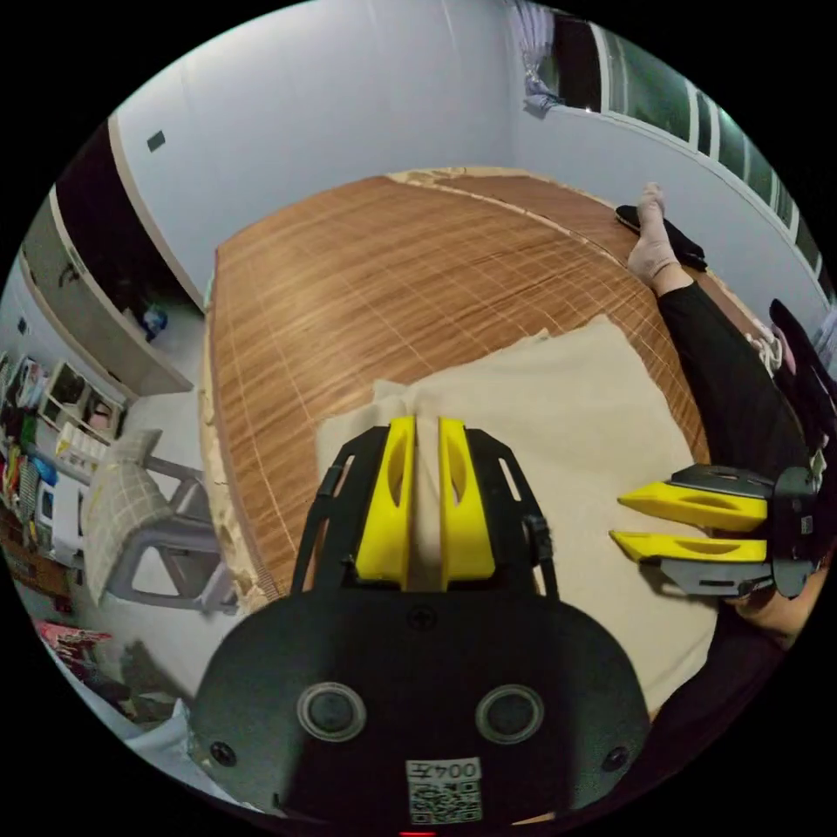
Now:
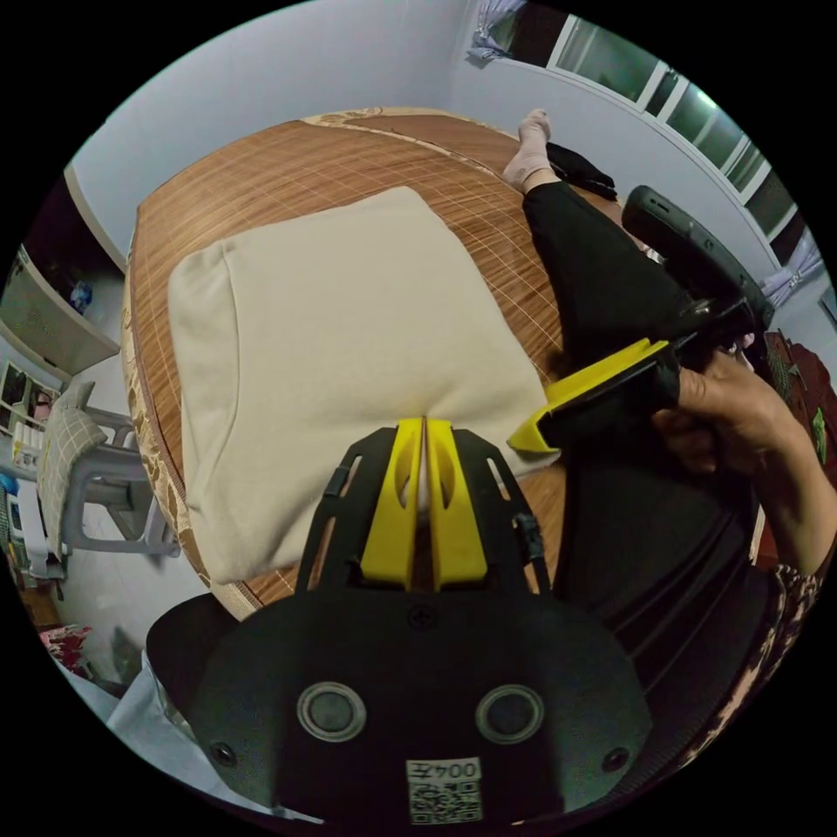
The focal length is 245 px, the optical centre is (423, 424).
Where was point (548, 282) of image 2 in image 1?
[700, 421]
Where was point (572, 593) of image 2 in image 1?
out of view
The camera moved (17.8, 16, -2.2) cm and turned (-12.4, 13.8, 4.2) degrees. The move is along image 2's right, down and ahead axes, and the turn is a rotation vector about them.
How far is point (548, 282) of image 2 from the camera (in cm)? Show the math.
Same point in image 1: (700, 421)
Lens distortion: too large to triangulate
Estimated depth ~ 38.0 cm
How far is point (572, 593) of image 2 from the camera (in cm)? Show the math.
Same point in image 1: out of view, so can't triangulate
Estimated depth ~ 21.8 cm
